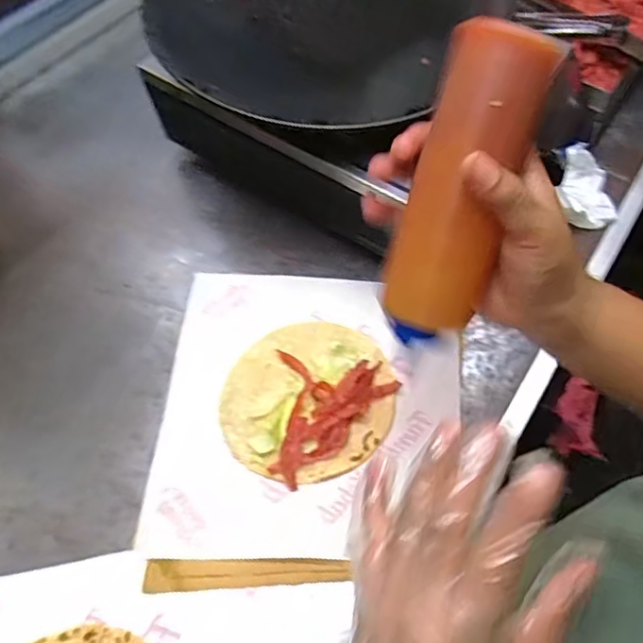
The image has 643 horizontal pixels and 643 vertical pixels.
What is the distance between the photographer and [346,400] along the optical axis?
0.518 metres

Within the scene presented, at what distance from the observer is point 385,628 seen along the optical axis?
275 mm

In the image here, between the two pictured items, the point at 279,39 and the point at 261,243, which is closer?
the point at 279,39

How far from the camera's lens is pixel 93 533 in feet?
1.669

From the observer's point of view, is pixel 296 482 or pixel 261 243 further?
pixel 261 243

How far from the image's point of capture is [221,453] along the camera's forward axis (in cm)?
52.7

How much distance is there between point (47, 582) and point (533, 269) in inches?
16.28

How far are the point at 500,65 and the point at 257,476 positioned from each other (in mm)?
363

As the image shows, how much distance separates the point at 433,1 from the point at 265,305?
13.48 inches

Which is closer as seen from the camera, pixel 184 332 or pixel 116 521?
pixel 116 521

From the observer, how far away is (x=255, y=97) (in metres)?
0.506

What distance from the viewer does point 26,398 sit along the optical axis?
574mm

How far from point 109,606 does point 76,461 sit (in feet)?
0.394

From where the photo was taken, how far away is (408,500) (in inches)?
11.63

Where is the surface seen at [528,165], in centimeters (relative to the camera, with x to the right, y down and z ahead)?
(12.6, -9.5, 34.6)

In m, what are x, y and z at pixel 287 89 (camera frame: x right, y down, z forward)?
(-0.025, -0.200, 0.519)

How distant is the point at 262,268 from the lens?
1.998ft

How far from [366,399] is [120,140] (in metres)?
0.427

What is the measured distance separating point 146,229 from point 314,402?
0.898ft

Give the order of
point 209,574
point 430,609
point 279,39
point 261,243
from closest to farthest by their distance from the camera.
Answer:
point 430,609, point 209,574, point 279,39, point 261,243

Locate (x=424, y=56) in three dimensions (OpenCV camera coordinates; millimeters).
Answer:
(95, -240, 526)

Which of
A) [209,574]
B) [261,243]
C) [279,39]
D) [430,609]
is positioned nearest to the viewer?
[430,609]

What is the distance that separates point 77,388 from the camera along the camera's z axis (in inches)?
22.62
